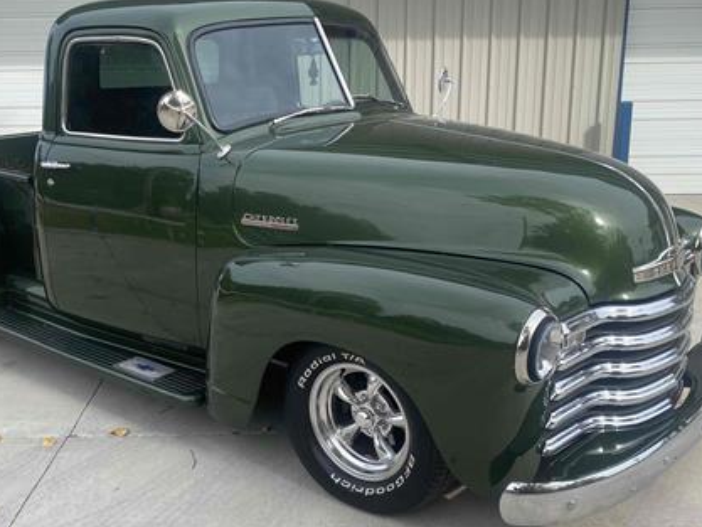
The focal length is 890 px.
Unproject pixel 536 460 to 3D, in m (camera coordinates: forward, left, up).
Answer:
(3.01, -0.62, -0.66)

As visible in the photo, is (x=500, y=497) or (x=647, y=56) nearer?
(x=500, y=497)

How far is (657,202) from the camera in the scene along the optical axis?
11.8 feet

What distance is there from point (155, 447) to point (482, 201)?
196 cm

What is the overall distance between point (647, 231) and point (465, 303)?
0.90m

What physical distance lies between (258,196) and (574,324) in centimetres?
143

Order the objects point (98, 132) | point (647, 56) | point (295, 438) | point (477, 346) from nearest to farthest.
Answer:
1. point (477, 346)
2. point (295, 438)
3. point (98, 132)
4. point (647, 56)

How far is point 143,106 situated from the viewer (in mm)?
4228

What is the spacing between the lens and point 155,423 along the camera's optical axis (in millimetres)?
4431

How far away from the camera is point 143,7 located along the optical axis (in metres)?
4.17

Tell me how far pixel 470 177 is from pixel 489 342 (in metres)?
0.81

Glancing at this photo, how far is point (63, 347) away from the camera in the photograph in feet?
15.0

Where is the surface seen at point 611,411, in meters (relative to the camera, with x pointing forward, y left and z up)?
(3.28, -0.94, -0.54)

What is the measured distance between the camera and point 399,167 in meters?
3.58

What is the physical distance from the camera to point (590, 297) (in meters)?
3.19

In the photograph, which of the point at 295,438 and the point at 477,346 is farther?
the point at 295,438

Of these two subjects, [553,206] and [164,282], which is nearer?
[553,206]

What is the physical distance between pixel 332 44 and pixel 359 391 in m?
1.89

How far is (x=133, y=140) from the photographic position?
4.20 metres

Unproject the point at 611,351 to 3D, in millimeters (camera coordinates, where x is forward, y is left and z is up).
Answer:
(3253, -933, -316)

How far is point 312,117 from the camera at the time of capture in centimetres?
418

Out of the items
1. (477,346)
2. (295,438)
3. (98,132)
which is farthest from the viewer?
(98,132)

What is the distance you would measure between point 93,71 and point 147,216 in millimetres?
856
